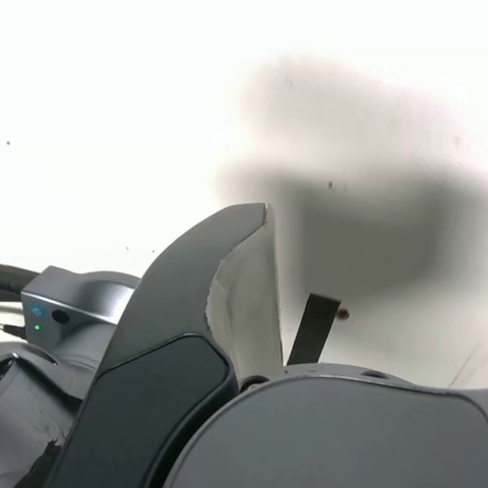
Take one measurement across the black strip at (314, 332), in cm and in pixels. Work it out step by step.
Actual size ≈ 2.0 cm
Edge pixels: (299, 328), (327, 337)
Apparent size = √((327 − 299)² + (337 − 328)²) = 29 px
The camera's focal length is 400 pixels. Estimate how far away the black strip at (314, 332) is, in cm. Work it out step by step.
Distance from the camera = focal length × actual size ÷ apparent size = 400 × 2.0 ÷ 29 = 27.6 cm
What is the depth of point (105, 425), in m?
0.063
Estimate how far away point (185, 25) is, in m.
0.181
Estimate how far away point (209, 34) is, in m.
0.181
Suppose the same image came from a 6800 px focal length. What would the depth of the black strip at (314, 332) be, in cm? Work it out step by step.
Distance from the camera = focal length × actual size ÷ apparent size = 6800 × 2.0 ÷ 29 = 469.0 cm
